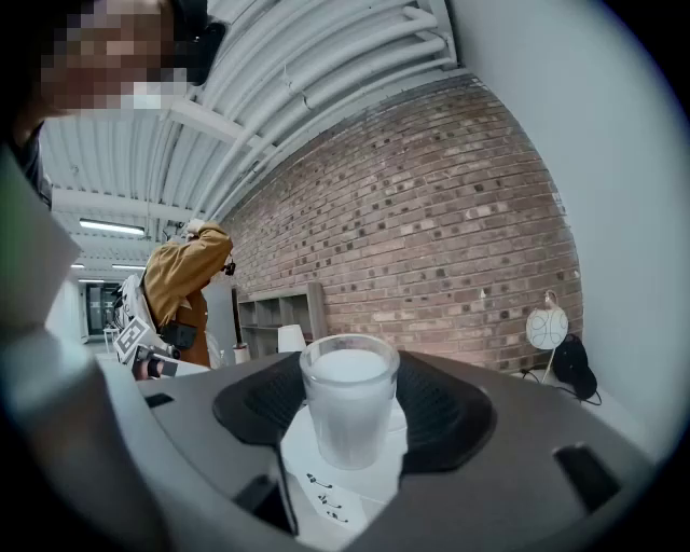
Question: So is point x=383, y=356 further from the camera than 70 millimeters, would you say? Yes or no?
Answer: Yes.

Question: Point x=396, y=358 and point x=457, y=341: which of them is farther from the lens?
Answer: point x=457, y=341

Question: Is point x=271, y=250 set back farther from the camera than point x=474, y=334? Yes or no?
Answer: Yes.

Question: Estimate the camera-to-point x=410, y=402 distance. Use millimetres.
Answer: 76

